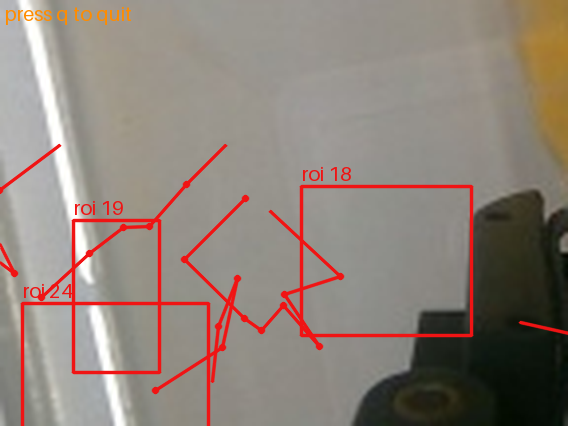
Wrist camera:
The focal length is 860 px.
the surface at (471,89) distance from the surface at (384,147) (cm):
3.1
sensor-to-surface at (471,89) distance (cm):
24.8
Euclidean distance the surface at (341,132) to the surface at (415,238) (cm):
3.8
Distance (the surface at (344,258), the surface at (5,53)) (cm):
11.1
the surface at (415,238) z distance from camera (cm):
25.2
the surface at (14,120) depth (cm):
26.8
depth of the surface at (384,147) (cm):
25.3
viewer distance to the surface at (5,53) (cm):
26.8
